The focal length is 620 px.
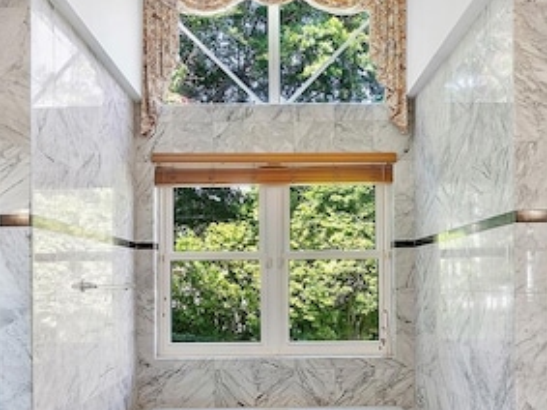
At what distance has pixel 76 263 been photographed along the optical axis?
9.39 ft

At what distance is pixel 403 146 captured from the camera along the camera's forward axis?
13.3 ft

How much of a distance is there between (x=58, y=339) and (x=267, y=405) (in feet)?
5.44

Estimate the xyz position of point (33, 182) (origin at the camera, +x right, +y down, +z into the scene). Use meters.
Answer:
(-0.92, -0.08, 2.42)

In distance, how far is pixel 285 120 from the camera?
4.07 metres

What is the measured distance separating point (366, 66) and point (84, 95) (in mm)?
1926

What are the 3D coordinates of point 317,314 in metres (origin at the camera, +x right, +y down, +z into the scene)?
(0.29, 0.72, 4.03)

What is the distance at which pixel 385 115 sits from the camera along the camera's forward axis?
4.07 metres

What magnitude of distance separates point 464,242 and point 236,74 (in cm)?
199

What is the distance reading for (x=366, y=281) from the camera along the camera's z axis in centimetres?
406

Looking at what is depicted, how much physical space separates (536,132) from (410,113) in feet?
5.44

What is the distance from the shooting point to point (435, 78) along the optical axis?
3550mm

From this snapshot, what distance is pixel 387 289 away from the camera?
13.2ft

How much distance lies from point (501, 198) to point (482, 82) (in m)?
0.56

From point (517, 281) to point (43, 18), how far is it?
83.7 inches

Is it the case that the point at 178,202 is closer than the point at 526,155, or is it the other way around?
the point at 526,155

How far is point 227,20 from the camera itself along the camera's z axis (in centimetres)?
428

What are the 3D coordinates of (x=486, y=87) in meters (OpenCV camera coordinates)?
(0.90, -0.48, 2.72)

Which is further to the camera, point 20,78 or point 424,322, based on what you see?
point 424,322

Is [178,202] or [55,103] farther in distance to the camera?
[178,202]

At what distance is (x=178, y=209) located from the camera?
4138mm
